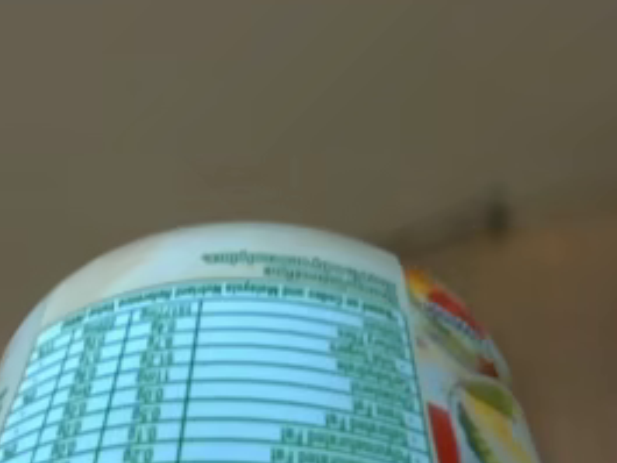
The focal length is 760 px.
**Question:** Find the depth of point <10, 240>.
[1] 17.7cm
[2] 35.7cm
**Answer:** 2

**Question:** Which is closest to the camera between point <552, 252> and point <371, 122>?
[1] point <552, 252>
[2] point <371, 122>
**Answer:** 2

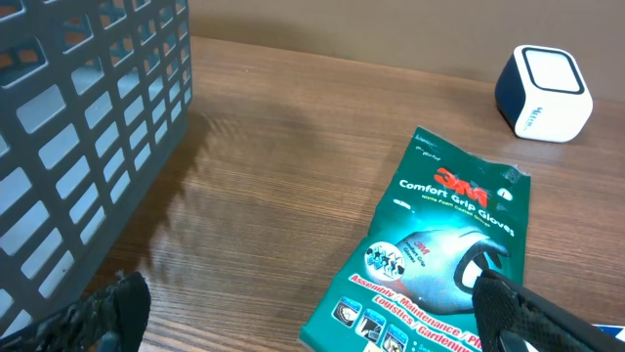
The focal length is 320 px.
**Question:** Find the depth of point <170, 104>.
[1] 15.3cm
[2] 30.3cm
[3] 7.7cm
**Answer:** 2

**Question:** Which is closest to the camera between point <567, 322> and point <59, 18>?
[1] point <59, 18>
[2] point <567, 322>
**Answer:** 2

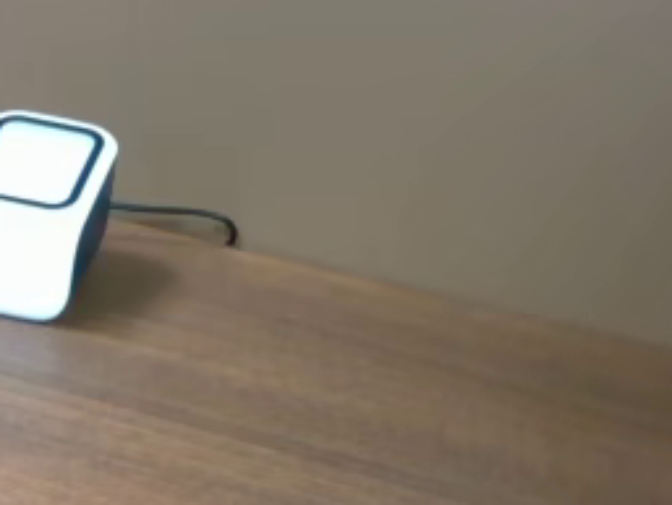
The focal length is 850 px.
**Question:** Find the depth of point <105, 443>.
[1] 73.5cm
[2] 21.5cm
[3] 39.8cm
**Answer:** 3

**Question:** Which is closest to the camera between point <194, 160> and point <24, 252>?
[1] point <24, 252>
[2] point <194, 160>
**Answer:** 1

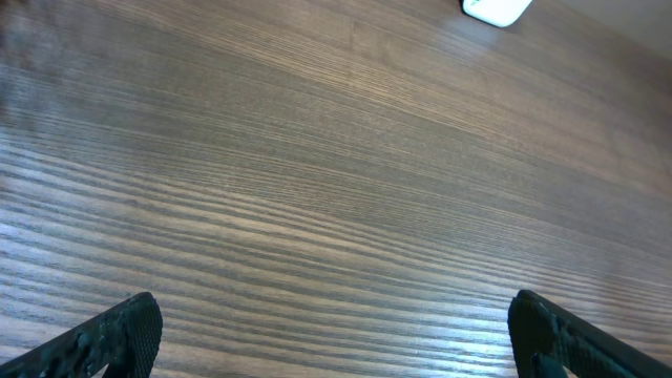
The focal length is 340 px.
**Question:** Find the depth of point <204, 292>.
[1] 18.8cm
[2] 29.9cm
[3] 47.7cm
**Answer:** 1

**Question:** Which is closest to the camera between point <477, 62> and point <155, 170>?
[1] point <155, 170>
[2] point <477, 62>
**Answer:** 1

